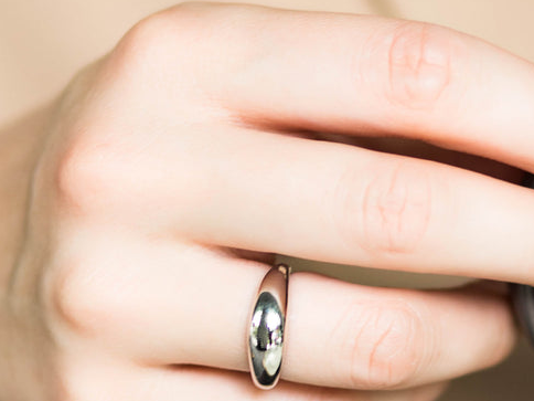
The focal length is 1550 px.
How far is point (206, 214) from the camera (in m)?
0.230
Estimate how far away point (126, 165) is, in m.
0.231
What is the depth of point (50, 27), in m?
0.341
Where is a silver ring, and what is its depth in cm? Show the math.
Position in the image: (268, 328)
Edge pixels: (260, 388), (276, 265)
Size in the image = sqrt((276 - 260)^2 + (388 - 265)^2) = 124 px
Actual size ≈ 1.9 cm
Depth = focal length * actual size / size in the image = 1550 * 1.9 / 124 = 23.8 cm
